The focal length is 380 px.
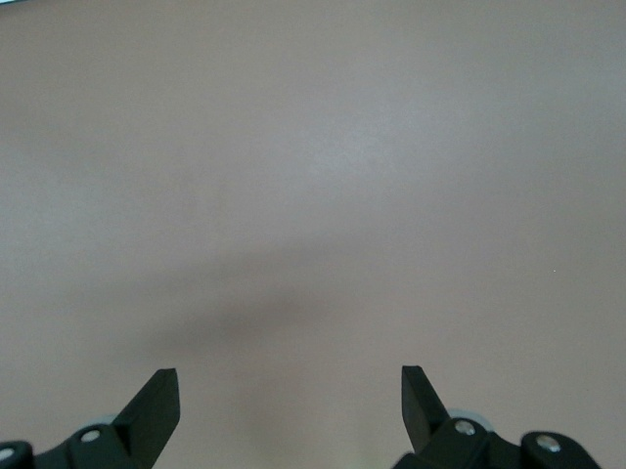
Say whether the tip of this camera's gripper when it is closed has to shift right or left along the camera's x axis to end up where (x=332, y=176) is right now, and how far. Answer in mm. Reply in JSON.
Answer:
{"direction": "right", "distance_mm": 38}

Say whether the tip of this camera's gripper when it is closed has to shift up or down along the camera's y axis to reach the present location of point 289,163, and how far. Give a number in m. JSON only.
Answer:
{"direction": "up", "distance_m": 0.178}

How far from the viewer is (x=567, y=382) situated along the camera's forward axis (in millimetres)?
662

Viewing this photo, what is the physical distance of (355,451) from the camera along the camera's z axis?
2.209 ft

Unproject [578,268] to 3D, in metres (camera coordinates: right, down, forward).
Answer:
(0.448, 0.055, 0.639)

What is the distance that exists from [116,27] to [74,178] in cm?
24.8

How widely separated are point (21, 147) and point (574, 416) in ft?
3.451

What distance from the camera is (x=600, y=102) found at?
60.7 centimetres

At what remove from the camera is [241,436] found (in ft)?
2.186

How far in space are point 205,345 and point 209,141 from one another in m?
0.344

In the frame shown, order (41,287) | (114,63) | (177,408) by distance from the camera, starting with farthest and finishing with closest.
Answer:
(41,287), (114,63), (177,408)

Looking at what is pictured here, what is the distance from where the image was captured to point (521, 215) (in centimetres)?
62.8

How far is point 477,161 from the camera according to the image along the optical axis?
617mm

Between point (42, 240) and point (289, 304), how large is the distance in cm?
42.4

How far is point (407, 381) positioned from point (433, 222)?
519 mm

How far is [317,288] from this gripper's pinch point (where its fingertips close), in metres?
0.477

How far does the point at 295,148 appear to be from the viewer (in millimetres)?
613

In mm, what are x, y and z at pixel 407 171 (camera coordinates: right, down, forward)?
(150, -106, 618)

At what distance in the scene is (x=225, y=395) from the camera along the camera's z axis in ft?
2.158

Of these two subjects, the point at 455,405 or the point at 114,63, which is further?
the point at 455,405

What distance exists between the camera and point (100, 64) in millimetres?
595

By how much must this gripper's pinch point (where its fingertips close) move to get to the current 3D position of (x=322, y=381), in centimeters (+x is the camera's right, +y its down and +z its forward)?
(2.3, 19.4, 49.4)

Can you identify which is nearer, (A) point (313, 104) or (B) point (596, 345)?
(A) point (313, 104)

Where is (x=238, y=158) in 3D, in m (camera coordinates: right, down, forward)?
(-0.125, -0.126, 0.614)

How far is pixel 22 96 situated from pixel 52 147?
0.089 m

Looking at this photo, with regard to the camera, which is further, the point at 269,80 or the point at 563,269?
the point at 563,269

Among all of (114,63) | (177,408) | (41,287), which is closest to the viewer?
(177,408)
